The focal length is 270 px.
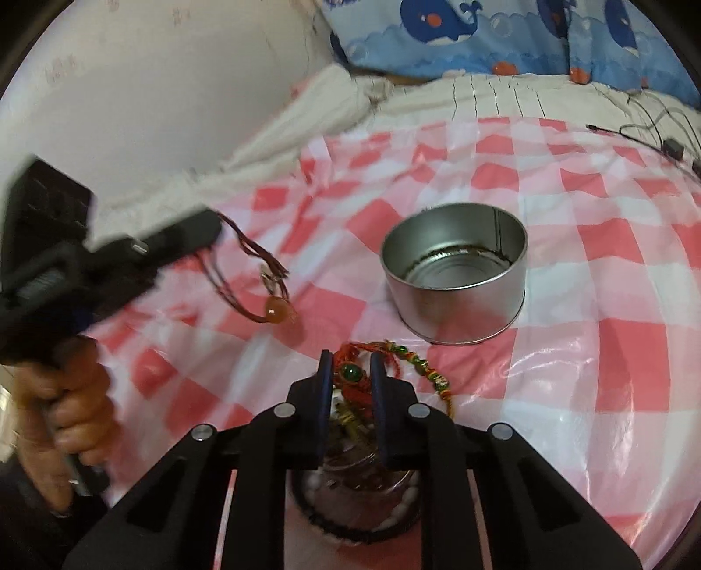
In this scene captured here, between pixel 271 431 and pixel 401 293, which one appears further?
pixel 401 293

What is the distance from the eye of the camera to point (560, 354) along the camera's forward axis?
0.115 meters

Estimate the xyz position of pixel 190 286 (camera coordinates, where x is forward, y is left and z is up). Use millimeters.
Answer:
(319, 219, 10)

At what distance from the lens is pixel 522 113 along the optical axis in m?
0.389

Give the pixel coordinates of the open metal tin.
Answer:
(455, 280)

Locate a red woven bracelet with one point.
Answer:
[350, 376]

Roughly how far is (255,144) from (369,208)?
49.4 cm

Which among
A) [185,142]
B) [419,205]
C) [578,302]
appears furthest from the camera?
[185,142]

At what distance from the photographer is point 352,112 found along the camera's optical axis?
0.620m

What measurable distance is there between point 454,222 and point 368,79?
818 mm

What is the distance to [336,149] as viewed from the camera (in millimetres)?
457

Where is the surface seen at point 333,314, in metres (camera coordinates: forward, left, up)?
(0.203, 0.014, -0.015)

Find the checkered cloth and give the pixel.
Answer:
[591,329]

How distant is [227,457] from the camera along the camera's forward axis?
0.207 ft

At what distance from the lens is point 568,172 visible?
0.690 ft

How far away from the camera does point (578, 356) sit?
108 millimetres

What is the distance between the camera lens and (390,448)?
66mm

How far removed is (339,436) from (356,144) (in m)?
0.493

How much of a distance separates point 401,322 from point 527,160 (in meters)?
0.274

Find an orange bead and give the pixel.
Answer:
[274,307]

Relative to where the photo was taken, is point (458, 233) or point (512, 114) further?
point (512, 114)
